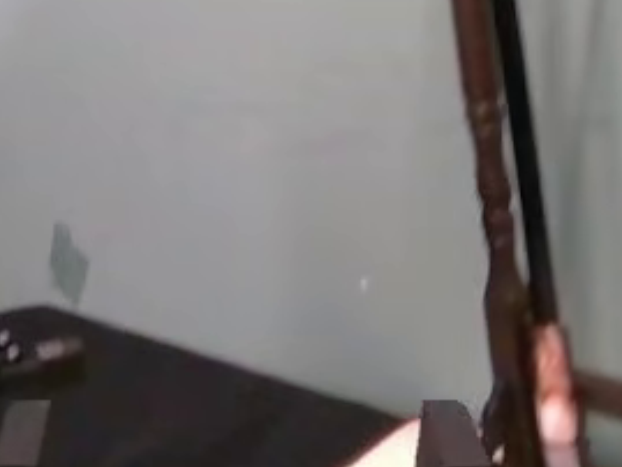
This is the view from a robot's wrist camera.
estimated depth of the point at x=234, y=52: 55.7cm
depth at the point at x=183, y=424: 56.8cm
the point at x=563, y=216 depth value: 44.3cm
